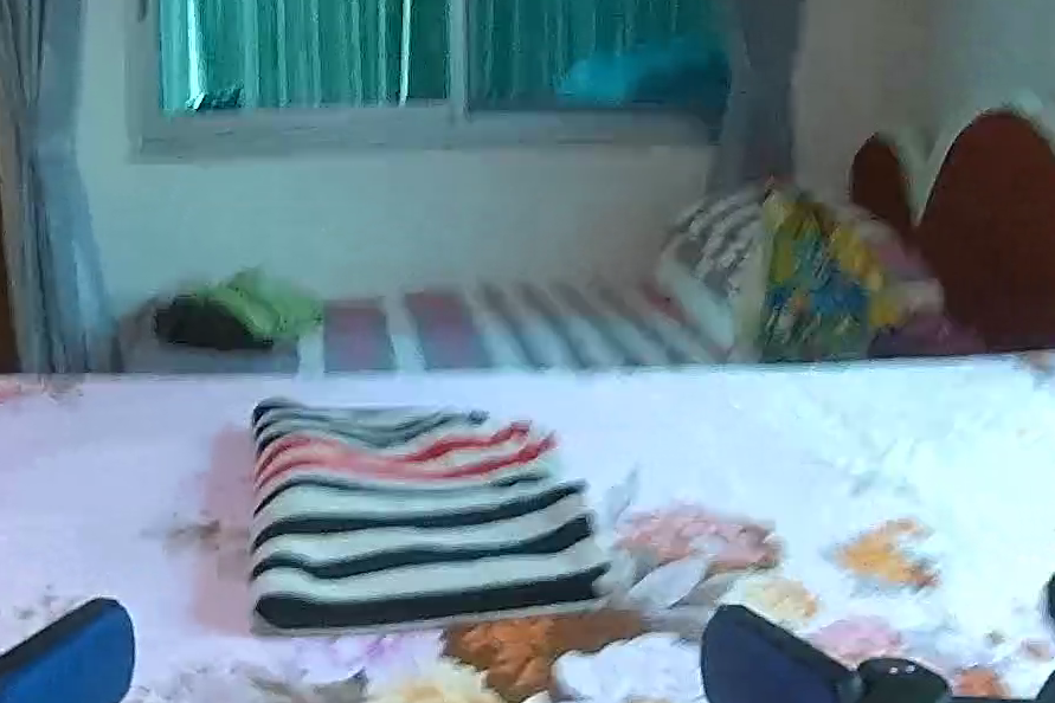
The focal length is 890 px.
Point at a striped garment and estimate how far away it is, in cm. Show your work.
Location: (386, 517)
Opposite edges: (255, 515), (589, 515)
Size in the image = 589 - 255 = 334 px
Real size ≈ 15.8 cm
Depth = focal length · real size / size in the image = 890 · 15.8 / 334 = 42.1 cm
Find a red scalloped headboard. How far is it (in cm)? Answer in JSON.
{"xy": [1011, 213], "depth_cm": 159.6}
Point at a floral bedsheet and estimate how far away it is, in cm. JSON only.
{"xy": [893, 507], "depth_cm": 51.1}
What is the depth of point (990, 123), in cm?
162.6
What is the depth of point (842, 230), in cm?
171.0
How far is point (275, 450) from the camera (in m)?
0.484
